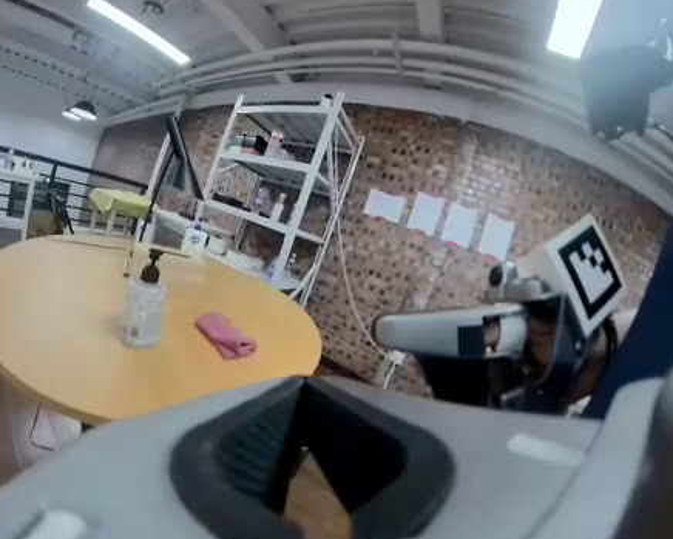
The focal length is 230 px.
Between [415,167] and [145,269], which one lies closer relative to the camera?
[145,269]

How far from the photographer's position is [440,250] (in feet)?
5.41

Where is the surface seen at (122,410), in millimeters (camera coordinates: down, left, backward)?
(176, 247, -183)

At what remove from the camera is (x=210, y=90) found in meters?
2.55

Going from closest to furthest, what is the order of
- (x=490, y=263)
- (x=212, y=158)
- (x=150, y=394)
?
1. (x=150, y=394)
2. (x=490, y=263)
3. (x=212, y=158)

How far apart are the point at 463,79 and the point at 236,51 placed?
2422 millimetres

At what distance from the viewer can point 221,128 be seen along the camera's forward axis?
95.33 inches

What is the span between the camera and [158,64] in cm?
188.6

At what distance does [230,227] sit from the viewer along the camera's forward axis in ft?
7.54

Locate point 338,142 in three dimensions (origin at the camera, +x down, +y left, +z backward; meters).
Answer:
(-1.004, -0.042, -1.717)

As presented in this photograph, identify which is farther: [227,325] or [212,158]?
[212,158]

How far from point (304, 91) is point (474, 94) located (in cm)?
162.8

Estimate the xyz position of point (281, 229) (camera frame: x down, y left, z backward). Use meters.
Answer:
(-0.252, 0.338, -1.405)

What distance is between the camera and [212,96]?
100.08 inches

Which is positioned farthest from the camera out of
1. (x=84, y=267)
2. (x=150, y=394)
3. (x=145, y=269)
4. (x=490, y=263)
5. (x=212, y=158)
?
(x=212, y=158)

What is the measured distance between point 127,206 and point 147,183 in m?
1.38

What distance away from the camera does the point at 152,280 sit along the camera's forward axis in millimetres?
281

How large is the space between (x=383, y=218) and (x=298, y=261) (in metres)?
0.80

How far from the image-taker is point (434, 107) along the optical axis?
1.66m

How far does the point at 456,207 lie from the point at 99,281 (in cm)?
195.7

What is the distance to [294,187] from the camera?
2023mm

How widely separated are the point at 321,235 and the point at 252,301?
4.270 feet

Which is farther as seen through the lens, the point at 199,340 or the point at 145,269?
the point at 199,340
